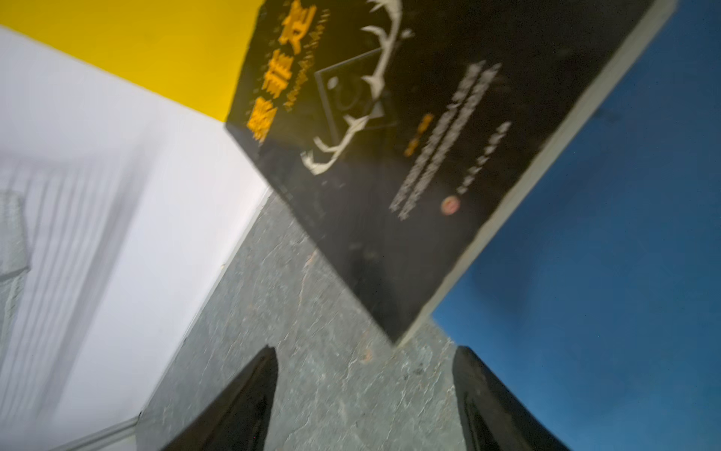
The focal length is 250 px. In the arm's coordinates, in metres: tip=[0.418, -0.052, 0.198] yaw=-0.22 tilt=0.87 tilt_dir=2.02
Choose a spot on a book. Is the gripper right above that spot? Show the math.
Book: at (406, 111)
Spot straight below the gripper: (386, 348)
Offset right in the image ≈ 0.017 m
Offset up in the image ≈ 0.094 m
Image right, in the arm's axes = (cos(yaw), sin(yaw)) = (cos(-0.22), sin(-0.22)) = (0.976, -0.218)
Image up, in the arm's axes = (-sin(yaw), cos(yaw)) = (0.218, 0.976)
Move = offset right × image right + offset up × image up = 0.017 × (0.976, -0.218) + 0.094 × (0.218, 0.976) = (0.037, 0.088) m
Goal = tip + move = (0.418, -0.052) + (0.037, 0.088) = (0.455, 0.036) m
Length of the move = √(0.037² + 0.088²) = 0.095 m
Lined up (within 0.02 m)? 0.095 ≥ 0.02, so no
